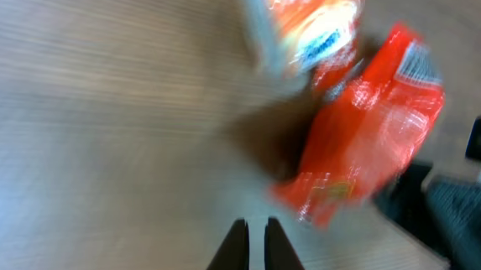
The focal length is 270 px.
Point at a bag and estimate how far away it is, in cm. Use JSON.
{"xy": [372, 127], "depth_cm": 16.5}
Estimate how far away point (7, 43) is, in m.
0.118
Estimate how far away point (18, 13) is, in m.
0.116
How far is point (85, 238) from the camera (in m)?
0.167
